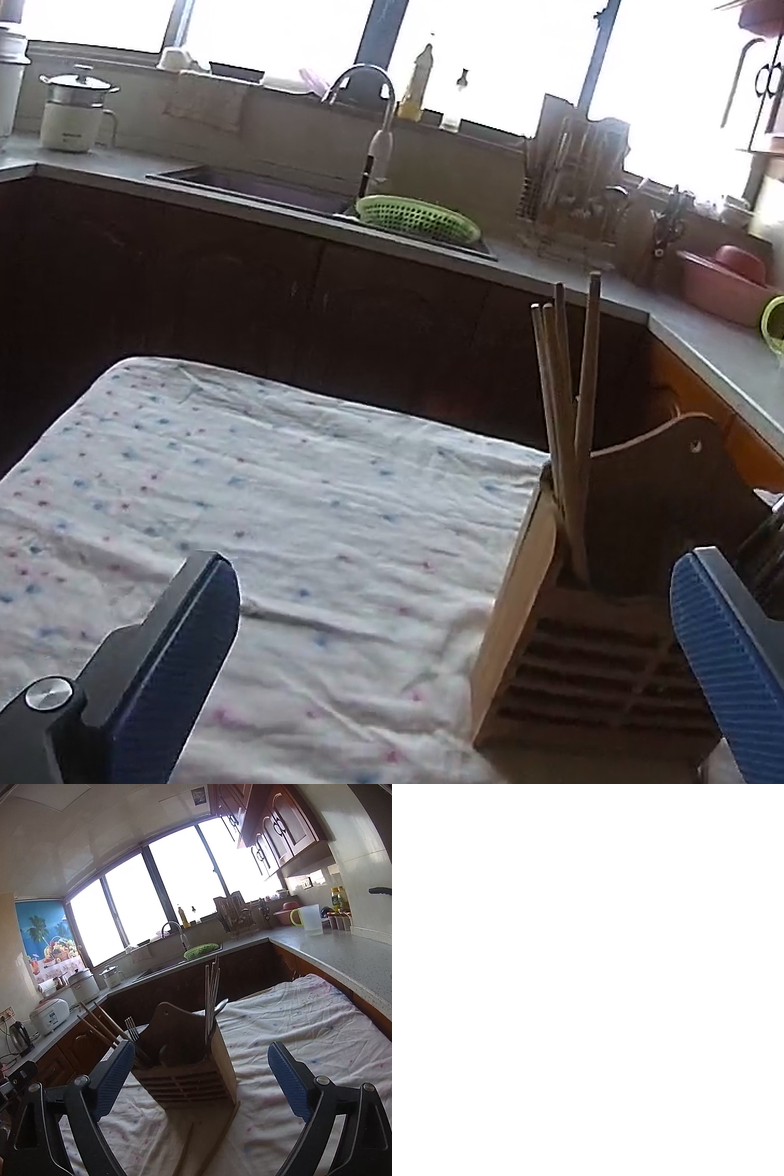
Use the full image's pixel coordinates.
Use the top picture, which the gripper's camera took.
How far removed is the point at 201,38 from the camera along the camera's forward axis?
6.065 ft

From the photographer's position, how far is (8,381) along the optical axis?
144.5 cm

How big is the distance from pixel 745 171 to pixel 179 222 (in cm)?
176.3

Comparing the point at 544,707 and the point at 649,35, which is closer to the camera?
the point at 544,707

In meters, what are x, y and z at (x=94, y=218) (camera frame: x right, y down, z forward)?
(-0.660, -0.373, 1.324)

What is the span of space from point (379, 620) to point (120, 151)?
1.692 meters

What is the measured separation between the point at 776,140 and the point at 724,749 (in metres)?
1.565

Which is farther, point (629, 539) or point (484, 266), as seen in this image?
point (484, 266)

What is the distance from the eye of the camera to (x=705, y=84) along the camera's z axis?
5.939 ft

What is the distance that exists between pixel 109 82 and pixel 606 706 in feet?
6.698

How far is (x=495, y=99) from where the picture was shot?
1.878 m

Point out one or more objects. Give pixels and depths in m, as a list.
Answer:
- utensil holder (597, 679): 0.289 m

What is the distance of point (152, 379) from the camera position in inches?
23.89

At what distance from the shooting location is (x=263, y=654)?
1.117 ft

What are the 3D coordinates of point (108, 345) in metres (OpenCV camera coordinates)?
(-0.657, -0.104, 1.431)

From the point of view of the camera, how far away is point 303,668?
0.339 metres

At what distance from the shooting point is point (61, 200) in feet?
4.289

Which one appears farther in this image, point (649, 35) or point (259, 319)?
point (649, 35)
